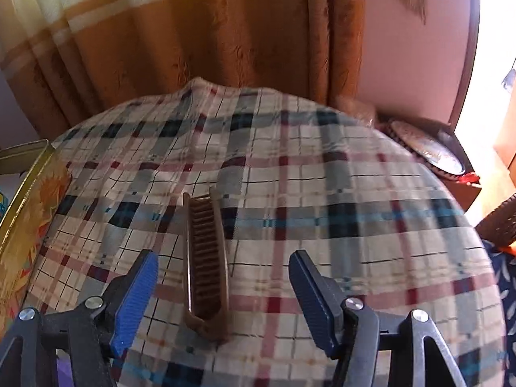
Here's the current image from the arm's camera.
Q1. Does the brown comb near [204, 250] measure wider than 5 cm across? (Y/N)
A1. N

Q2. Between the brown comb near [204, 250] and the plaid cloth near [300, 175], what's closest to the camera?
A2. the brown comb

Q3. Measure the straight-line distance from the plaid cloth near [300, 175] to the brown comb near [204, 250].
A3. about 0.089 m

